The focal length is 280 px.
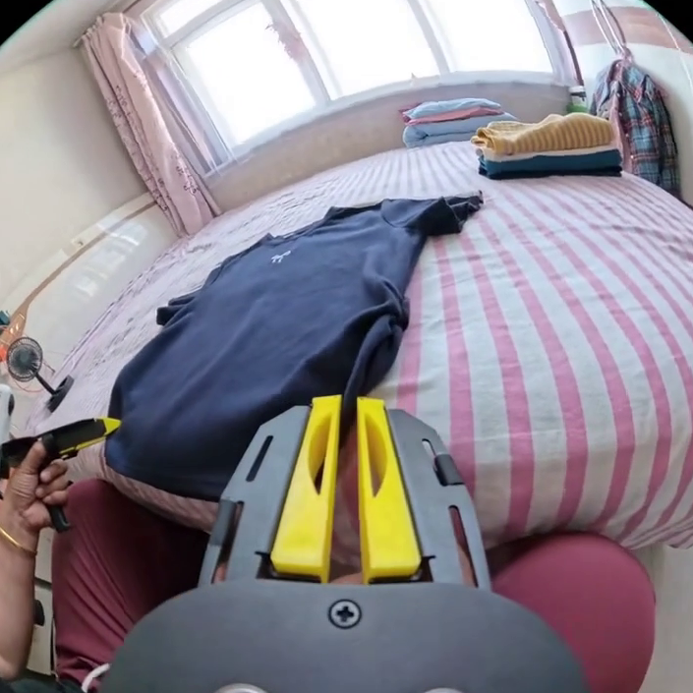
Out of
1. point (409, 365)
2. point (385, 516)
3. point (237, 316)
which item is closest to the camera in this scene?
point (385, 516)

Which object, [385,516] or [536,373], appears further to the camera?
[536,373]

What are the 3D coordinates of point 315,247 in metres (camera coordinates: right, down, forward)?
(-0.054, -0.174, 0.475)

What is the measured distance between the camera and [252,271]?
0.510 metres

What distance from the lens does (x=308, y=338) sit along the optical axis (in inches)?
10.56

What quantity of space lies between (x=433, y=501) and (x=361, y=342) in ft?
0.462

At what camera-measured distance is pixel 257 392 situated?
9.10 inches

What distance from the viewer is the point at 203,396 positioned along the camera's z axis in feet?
0.856

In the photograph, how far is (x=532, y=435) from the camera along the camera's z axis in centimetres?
13.0

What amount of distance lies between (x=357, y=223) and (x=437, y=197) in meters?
0.171

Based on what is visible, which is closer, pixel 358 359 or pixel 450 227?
pixel 358 359

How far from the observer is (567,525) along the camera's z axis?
117mm

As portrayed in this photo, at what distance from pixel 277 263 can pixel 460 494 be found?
483mm

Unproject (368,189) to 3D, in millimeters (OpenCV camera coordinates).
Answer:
(60, -450, 738)

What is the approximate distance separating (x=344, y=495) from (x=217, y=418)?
14.2 cm

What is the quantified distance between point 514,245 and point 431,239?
114mm

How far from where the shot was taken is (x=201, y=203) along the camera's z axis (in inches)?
71.42

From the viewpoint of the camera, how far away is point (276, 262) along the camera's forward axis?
489mm

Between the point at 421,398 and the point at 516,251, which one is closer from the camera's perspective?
the point at 421,398

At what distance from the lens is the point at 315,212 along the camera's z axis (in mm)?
727

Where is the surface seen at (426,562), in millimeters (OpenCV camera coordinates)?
(19, 50, 51)

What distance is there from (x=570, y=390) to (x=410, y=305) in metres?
0.160

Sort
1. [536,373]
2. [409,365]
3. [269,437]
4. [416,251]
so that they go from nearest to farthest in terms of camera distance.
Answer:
[269,437]
[536,373]
[409,365]
[416,251]
